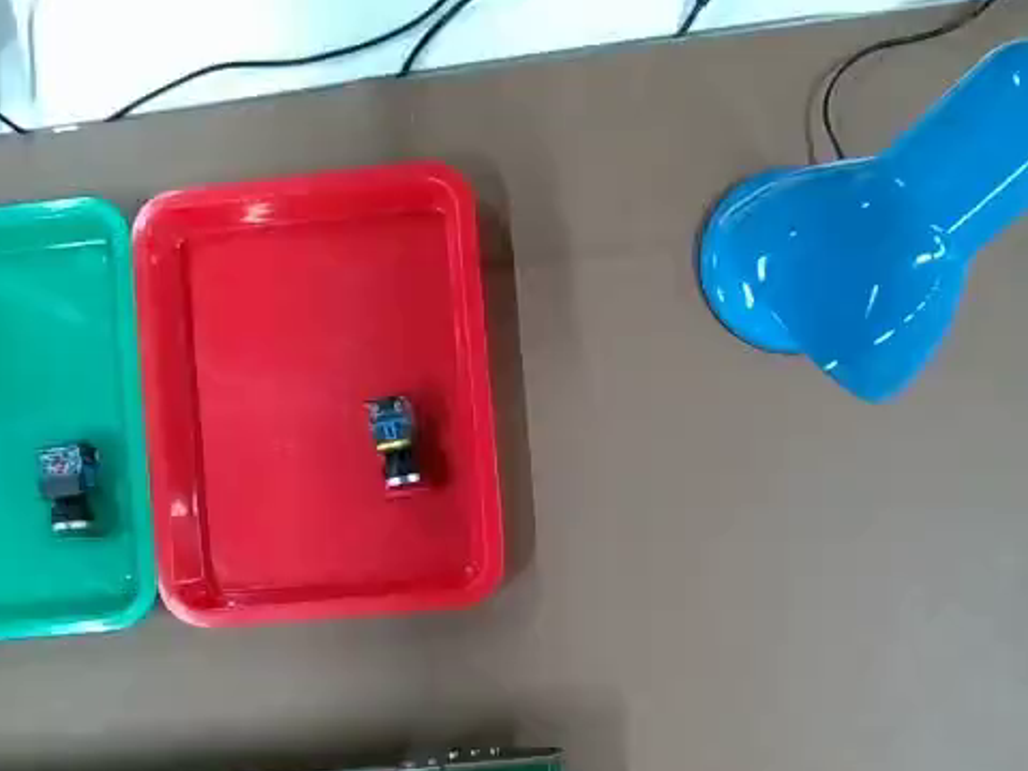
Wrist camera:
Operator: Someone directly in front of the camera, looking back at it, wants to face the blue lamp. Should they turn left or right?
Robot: Left.
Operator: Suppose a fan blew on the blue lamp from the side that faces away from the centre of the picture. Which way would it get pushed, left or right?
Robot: Left.
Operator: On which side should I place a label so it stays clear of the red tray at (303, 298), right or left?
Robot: Right.
